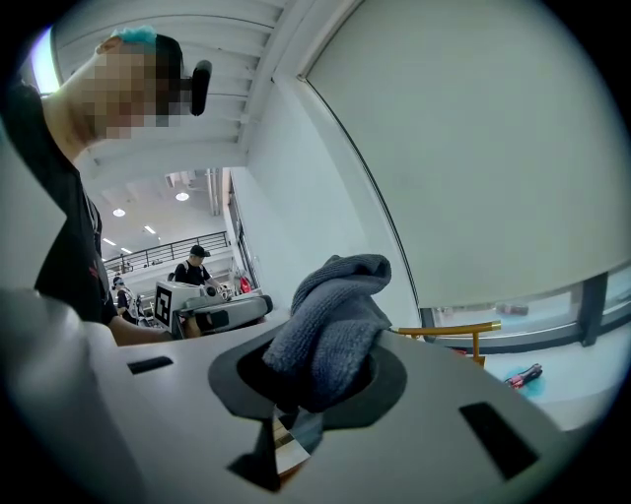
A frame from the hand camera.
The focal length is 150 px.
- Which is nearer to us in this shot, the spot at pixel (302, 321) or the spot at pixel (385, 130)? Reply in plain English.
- The spot at pixel (302, 321) is in front.
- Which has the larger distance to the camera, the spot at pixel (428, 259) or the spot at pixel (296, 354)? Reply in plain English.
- The spot at pixel (428, 259) is the farther one.
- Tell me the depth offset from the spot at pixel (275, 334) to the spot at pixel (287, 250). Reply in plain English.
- 1.242 meters.
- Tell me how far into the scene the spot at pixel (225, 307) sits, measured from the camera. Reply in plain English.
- Maybe 0.164 meters.
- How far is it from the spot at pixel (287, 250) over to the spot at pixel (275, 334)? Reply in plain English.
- I get 1.260 meters.
